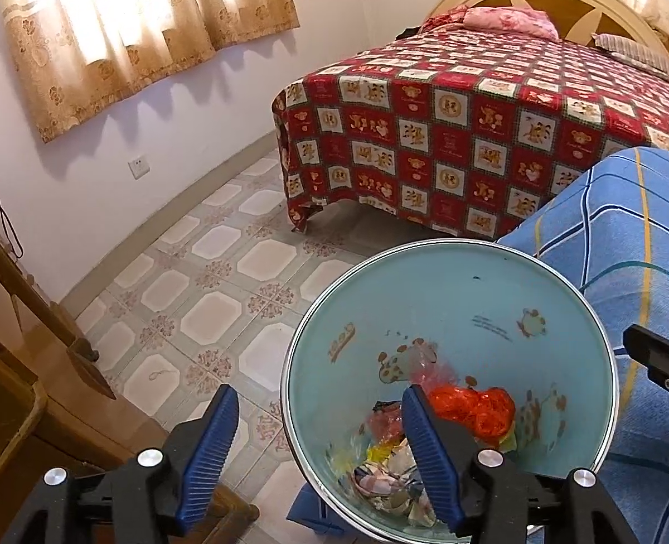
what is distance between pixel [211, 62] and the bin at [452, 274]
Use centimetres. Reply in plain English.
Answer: Roughly 173.3 centimetres in a straight line.
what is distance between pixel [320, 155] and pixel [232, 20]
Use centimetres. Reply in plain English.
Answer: Roughly 101.6 centimetres in a straight line.
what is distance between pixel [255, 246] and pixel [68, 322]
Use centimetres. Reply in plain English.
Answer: Roughly 81.4 centimetres in a straight line.
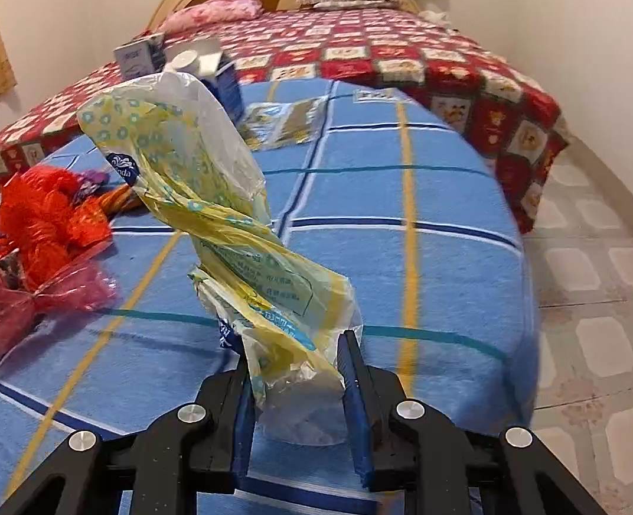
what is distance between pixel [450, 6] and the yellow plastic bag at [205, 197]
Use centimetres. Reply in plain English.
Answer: Roughly 270.3 centimetres in a straight line.
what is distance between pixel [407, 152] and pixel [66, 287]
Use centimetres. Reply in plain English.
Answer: Roughly 27.1 centimetres in a straight line.
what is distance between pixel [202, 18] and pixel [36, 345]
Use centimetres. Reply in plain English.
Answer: Roughly 219.1 centimetres in a straight line.
